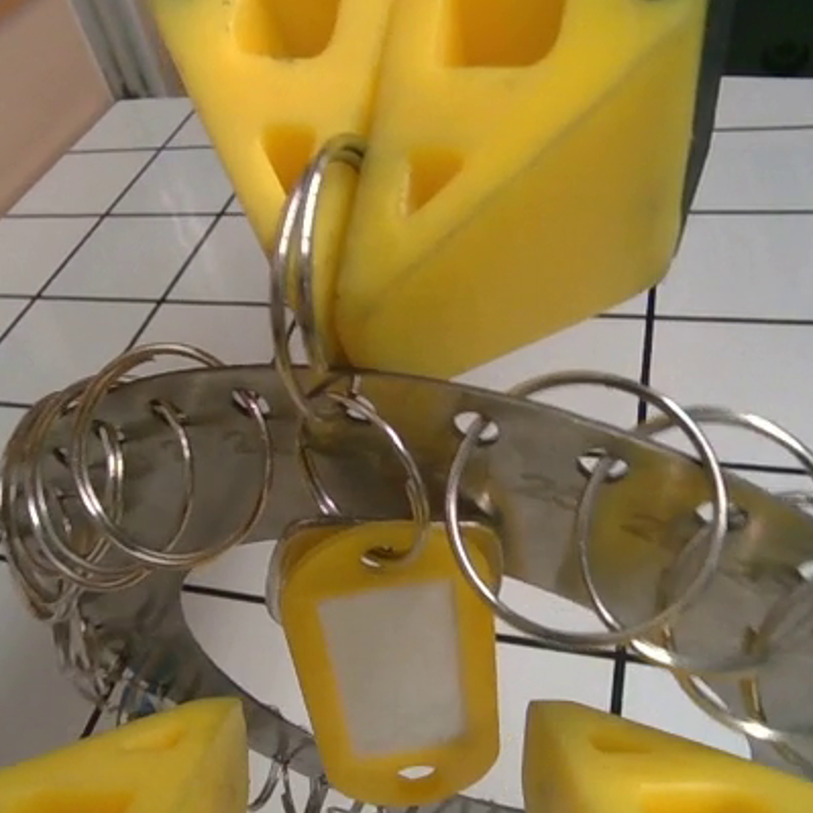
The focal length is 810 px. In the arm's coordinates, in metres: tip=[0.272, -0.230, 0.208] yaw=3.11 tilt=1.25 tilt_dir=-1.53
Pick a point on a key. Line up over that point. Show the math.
Key: at (388, 667)
Spot straight below the gripper: (385, 738)
Offset right in the picture ~ 0.003 m
Offset up in the picture ~ 0.002 m
Picture right, in the arm's axes = (cos(yaw), sin(yaw)) = (cos(3.11), sin(3.11)) = (-1.000, 0.032)
Picture up, in the arm's axes = (-sin(yaw), cos(yaw)) = (-0.032, -1.000)
Move = offset right * picture right + offset up * picture up = 0.003 * (-1.000, 0.032) + 0.002 * (-0.032, -1.000) = (-0.003, -0.002) m
Goal = tip + move = (0.272, -0.230) + (-0.003, -0.002) = (0.269, -0.232) m
Distance to move = sqrt((-0.003)**2 + (-0.002)**2) = 0.004 m
Already lined up (within 0.02 m)? 0.004 < 0.02, so yes
